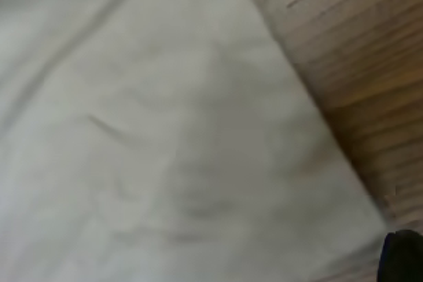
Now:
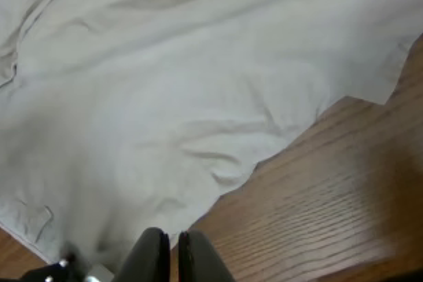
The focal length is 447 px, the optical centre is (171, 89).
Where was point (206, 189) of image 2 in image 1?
out of view
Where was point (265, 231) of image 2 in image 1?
out of view
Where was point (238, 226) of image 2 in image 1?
out of view
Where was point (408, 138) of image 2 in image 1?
out of view
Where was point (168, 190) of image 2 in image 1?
out of view
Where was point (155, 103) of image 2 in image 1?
out of view
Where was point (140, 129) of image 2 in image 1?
out of view
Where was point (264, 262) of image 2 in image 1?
out of view
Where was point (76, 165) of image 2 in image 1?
out of view
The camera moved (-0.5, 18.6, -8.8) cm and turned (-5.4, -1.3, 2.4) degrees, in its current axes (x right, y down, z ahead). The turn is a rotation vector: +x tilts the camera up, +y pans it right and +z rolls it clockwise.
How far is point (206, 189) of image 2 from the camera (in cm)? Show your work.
Same point in image 1: out of view, so can't triangulate
Depth: about 38.4 cm
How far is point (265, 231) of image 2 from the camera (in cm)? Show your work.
Same point in image 1: out of view, so can't triangulate
Depth: about 39.8 cm
